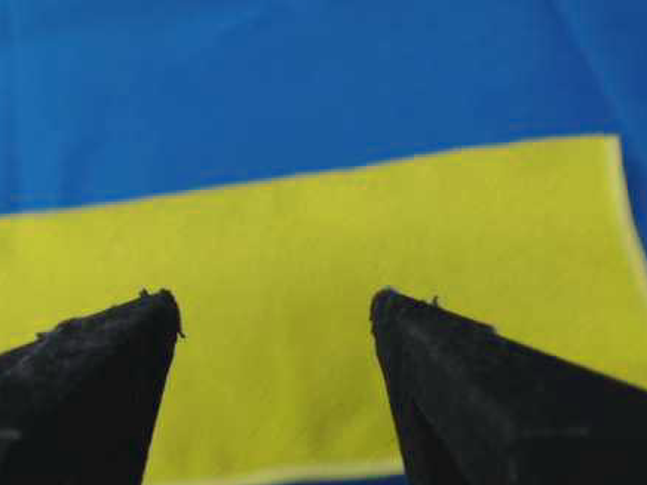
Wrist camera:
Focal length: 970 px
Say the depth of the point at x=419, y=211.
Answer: The camera is 40.9 cm from the point at x=419, y=211.
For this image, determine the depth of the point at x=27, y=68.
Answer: Somewhere near 49.9 cm.
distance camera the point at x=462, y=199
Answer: The point at x=462, y=199 sits about 41.0 cm away.
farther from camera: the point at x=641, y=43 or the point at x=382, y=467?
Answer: It's the point at x=641, y=43.
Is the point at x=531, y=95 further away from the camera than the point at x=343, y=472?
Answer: yes
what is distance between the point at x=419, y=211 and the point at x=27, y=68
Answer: Around 22.8 cm, point to point.
